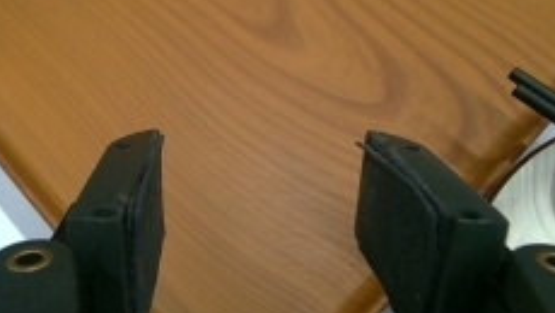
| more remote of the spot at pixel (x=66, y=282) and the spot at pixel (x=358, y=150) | the spot at pixel (x=358, y=150) |
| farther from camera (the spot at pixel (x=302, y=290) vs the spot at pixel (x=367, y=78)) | the spot at pixel (x=367, y=78) |
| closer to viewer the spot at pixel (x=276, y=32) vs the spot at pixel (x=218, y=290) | the spot at pixel (x=218, y=290) |
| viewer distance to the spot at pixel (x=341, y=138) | 19.6 centimeters |
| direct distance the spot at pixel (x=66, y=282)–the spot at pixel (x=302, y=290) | 11.2 centimeters |
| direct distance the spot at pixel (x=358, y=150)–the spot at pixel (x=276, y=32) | 6.2 centimeters |
